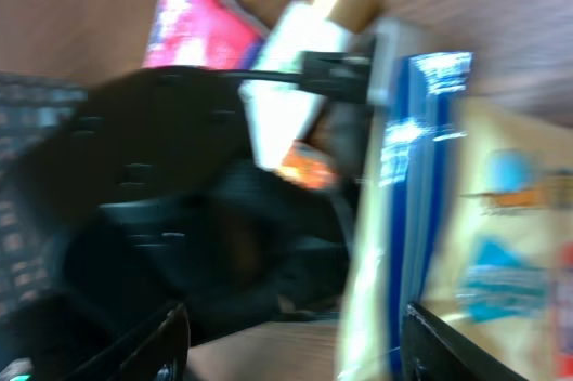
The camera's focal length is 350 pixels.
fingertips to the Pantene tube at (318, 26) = 20.1 centimetres.
